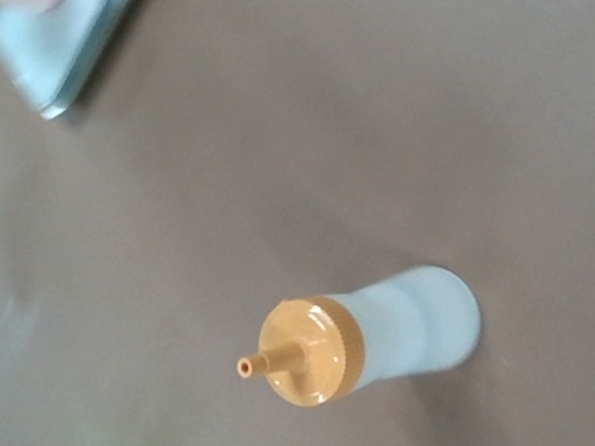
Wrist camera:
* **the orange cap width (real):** 0.055 m
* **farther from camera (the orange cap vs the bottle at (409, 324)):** the bottle
